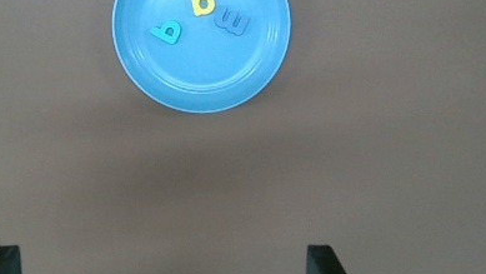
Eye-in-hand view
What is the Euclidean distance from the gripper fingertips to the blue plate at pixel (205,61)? 40.4 centimetres from the fingertips.
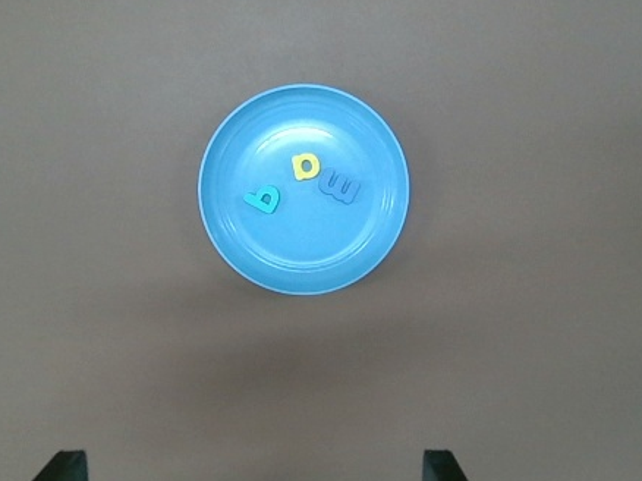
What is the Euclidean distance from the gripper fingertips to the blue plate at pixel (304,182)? 40.5 centimetres from the fingertips.
